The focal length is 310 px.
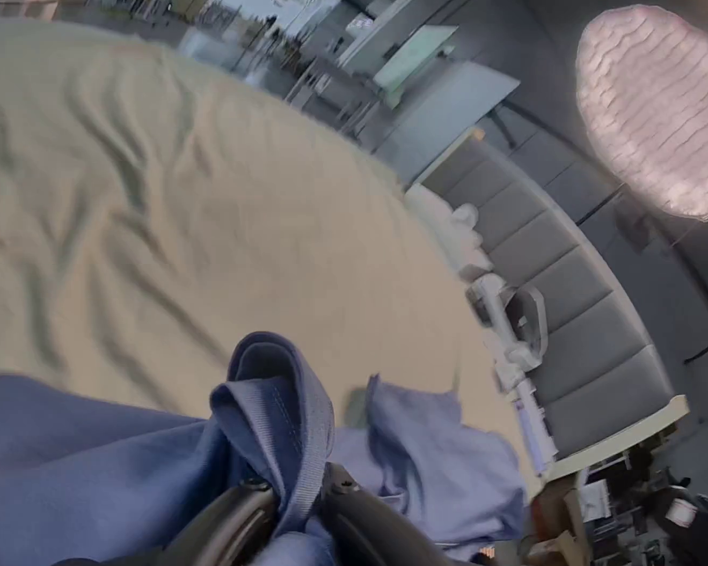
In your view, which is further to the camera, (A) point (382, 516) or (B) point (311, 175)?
(B) point (311, 175)

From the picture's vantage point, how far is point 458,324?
1.824 ft

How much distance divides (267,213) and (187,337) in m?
0.195

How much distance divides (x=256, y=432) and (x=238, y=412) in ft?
0.034

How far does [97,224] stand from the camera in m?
0.160

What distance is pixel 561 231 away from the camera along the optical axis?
29.29 inches

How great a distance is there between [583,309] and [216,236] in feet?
2.678

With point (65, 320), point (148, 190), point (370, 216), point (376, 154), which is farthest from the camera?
point (376, 154)

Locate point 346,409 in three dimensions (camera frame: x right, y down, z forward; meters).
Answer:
(-0.004, 0.097, 0.221)

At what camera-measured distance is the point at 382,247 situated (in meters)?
0.507

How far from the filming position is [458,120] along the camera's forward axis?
8.566 ft

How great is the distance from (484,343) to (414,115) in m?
3.372

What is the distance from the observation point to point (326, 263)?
1.121 ft

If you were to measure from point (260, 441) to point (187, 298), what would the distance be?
0.137 meters

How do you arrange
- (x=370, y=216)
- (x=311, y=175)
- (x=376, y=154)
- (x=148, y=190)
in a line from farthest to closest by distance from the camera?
(x=376, y=154)
(x=370, y=216)
(x=311, y=175)
(x=148, y=190)

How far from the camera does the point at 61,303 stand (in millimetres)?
114

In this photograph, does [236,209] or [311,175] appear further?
[311,175]

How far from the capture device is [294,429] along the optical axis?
0.088 meters

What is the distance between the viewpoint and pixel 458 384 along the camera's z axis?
1.304 feet

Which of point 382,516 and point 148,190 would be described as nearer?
point 382,516

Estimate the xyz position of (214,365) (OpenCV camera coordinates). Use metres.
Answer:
(-0.083, 0.048, 0.165)

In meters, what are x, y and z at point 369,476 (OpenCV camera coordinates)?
(0.014, 0.129, 0.176)

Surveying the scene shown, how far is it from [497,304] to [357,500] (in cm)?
66.4
